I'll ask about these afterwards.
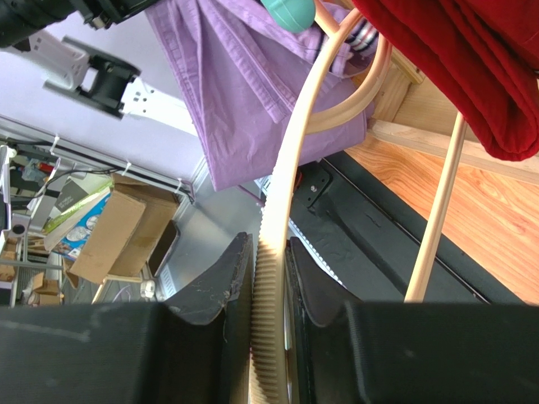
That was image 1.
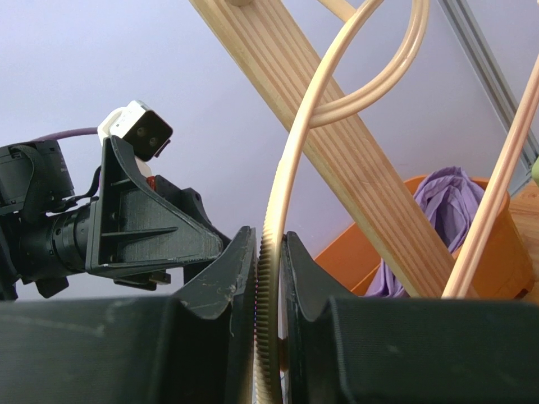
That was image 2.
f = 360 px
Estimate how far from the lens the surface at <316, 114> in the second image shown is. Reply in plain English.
The surface at <316, 114> in the second image shown appears at a camera distance of 158 mm.
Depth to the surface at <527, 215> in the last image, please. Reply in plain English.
The surface at <527, 215> in the last image is at a depth of 692 mm.
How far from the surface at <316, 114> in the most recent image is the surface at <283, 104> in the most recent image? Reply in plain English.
The surface at <283, 104> in the most recent image and the surface at <316, 114> in the most recent image are 85 mm apart.
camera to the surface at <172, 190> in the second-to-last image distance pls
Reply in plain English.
From the lens, the surface at <172, 190> in the second-to-last image is about 956 mm away.
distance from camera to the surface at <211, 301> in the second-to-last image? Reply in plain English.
The surface at <211, 301> in the second-to-last image has a depth from the camera of 78 mm.
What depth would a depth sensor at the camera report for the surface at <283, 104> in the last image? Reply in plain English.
Judging by eye, the surface at <283, 104> in the last image is 239 mm from the camera.
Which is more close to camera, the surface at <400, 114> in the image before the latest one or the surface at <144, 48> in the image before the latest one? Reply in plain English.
Between the surface at <400, 114> in the image before the latest one and the surface at <144, 48> in the image before the latest one, the one that comes first in depth is the surface at <400, 114> in the image before the latest one.
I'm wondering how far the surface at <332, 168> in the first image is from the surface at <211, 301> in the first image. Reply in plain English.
The actual distance between the surface at <211, 301> in the first image and the surface at <332, 168> in the first image is close to 564 mm.
